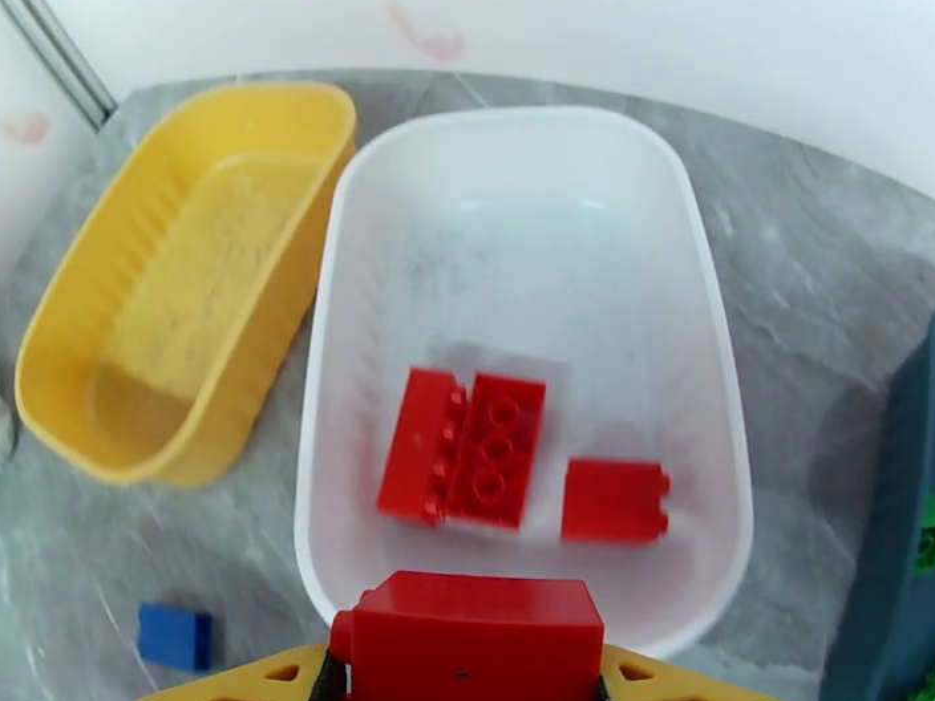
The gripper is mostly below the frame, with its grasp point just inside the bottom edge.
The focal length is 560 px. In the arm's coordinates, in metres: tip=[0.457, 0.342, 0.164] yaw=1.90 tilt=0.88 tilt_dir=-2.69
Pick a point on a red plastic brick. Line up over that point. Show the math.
Red plastic brick: pixel (474, 671)
Spot straight below the gripper: (465, 669)
Error right in the image ≈ 0.004 m
Error up in the image ≈ 0.002 m
Image right, in the arm's axes = (cos(yaw), sin(yaw)) = (cos(1.90), sin(1.90)) = (-0.323, 0.946)
Image up, in the arm's axes = (-sin(yaw), cos(yaw)) = (-0.946, -0.323)
Move = error right × image right + error up × image up = 0.004 × (-0.323, 0.946) + 0.002 × (-0.946, -0.323) = (-0.003, 0.003) m
New position = tip + move = (0.457, 0.342) + (-0.003, 0.003) = (0.454, 0.345) m
Length of the move = √((-0.003)² + 0.003²) = 0.004 m
Lined up already (within 0.02 m)? 0.004 < 0.02, so yes
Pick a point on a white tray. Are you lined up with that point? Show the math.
White tray: pixel (511, 242)
Spot straight below the gripper: (465, 669)
Error right in the image ≈ 0.009 m
Error up in the image ≈ 0.198 m
Image right, in the arm's axes = (cos(yaw), sin(yaw)) = (cos(1.90), sin(1.90)) = (-0.323, 0.946)
Image up, in the arm's axes = (-sin(yaw), cos(yaw)) = (-0.946, -0.323)
Move = error right × image right + error up × image up = 0.009 × (-0.323, 0.946) + 0.198 × (-0.946, -0.323) = (-0.190, -0.055) m
New position = tip + move = (0.457, 0.342) + (-0.190, -0.055) = (0.267, 0.287) m
Length of the move = √((-0.190)² + (-0.055)²) = 0.198 m
Lined up (within 0.02 m)? 0.198 ≥ 0.02, so no
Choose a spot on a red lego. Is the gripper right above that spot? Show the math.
Red lego: pixel (460, 454)
Spot straight below the gripper: (465, 669)
Error right in the image ≈ -0.017 m
Error up in the image ≈ 0.077 m
Image right, in the arm's axes = (cos(yaw), sin(yaw)) = (cos(1.90), sin(1.90)) = (-0.323, 0.946)
Image up, in the arm's axes = (-sin(yaw), cos(yaw)) = (-0.946, -0.323)
Move = error right × image right + error up × image up = -0.017 × (-0.323, 0.946) + 0.077 × (-0.946, -0.323) = (-0.067, -0.041) m
New position = tip + move = (0.457, 0.342) + (-0.067, -0.041) = (0.390, 0.301) m
Length of the move = √((-0.067)² + (-0.041)²) = 0.079 m
Lined up (within 0.02 m)? 0.079 ≥ 0.02, so no
